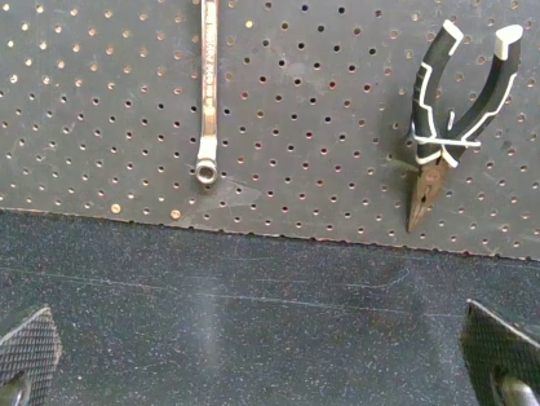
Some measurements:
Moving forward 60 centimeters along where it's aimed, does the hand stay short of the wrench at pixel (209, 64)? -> no
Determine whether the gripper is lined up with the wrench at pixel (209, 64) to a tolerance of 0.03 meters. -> no
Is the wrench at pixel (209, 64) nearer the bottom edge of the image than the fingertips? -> no
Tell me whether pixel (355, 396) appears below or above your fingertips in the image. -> below
